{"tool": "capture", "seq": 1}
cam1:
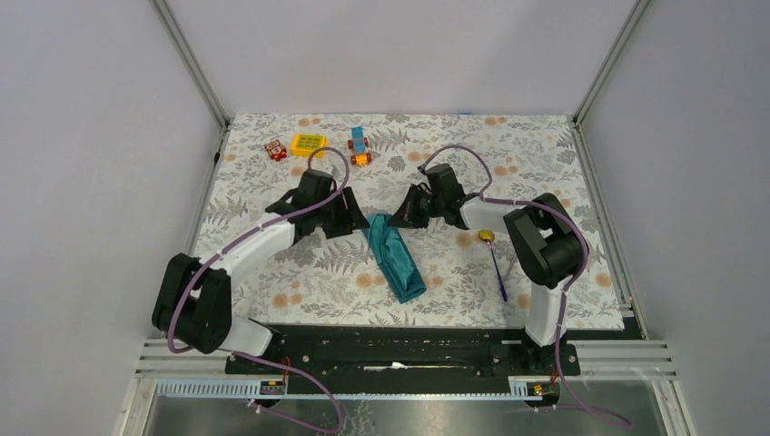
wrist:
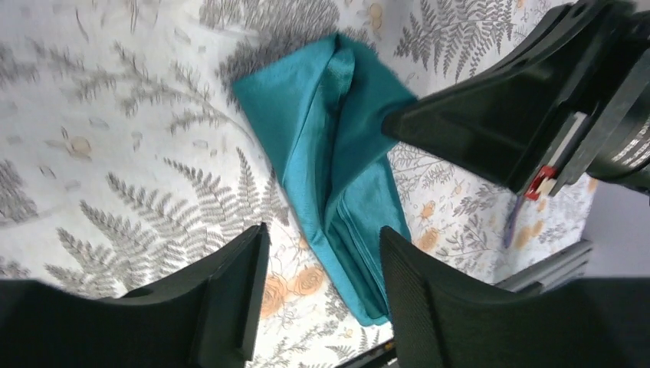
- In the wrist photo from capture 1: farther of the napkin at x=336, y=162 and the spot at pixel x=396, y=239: the napkin at x=336, y=162
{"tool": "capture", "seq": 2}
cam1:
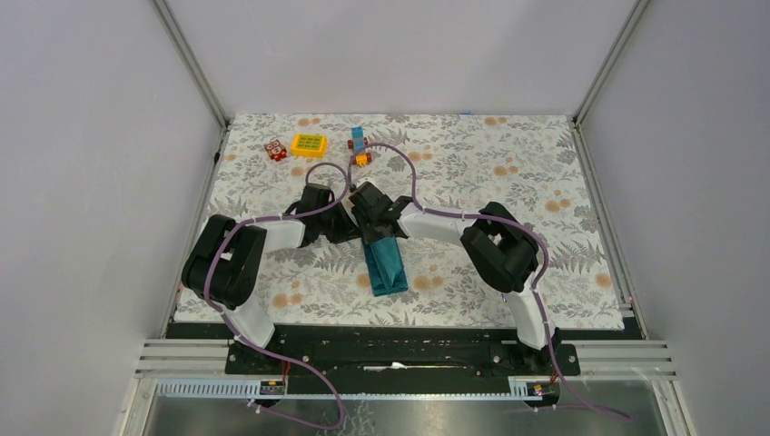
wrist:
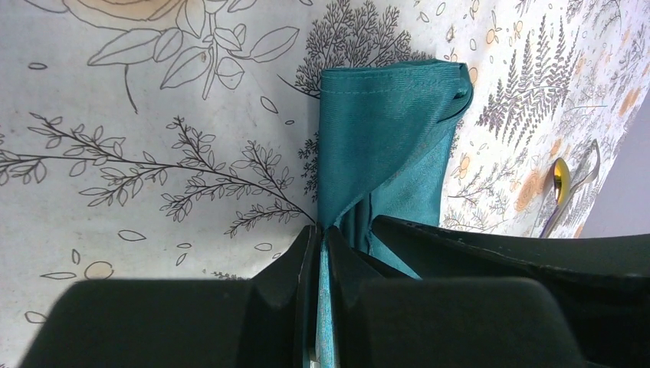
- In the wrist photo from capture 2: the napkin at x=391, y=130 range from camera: 137 mm
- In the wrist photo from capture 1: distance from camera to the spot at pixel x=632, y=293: 33 mm
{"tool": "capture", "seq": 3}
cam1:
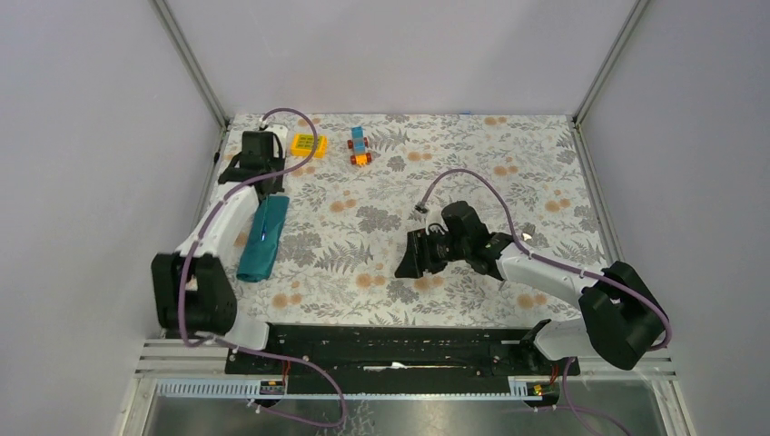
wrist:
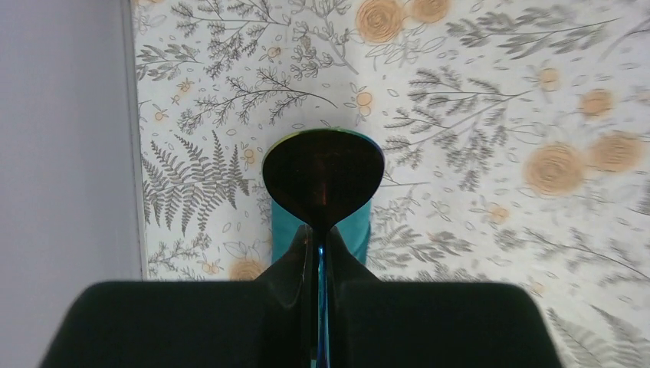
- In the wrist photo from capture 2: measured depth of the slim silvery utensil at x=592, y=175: 498 mm
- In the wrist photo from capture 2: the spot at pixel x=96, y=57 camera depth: 82 mm
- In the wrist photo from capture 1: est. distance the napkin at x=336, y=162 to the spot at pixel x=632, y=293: 200 mm
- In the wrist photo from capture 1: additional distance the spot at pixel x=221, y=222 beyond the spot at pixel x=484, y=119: 34 mm
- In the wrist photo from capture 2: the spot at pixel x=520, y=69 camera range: 226 mm
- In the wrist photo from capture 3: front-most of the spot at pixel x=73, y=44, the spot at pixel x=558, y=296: the spot at pixel x=558, y=296
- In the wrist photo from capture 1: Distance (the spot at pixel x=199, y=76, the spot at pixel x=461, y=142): 155 mm
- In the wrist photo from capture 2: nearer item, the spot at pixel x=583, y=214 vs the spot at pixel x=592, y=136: the spot at pixel x=592, y=136
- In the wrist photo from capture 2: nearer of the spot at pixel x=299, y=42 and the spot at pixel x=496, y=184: the spot at pixel x=299, y=42
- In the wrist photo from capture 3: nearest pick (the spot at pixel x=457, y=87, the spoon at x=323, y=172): the spoon at x=323, y=172
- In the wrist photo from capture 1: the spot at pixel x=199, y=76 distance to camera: 185 mm
